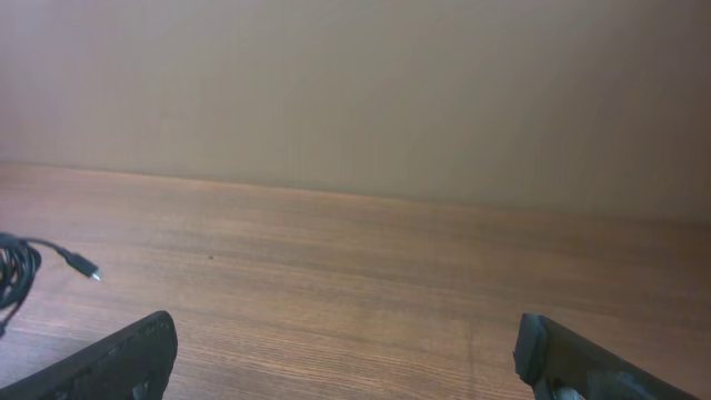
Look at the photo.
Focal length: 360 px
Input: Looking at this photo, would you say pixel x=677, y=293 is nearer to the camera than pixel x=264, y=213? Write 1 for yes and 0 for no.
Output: 1
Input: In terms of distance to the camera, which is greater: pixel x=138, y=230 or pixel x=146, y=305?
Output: Pixel x=138, y=230
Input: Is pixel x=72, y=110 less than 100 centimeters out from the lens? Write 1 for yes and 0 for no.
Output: 1
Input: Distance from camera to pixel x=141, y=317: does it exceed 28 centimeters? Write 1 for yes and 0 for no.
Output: 1
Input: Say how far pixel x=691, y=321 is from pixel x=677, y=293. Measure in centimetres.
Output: 4.8 centimeters
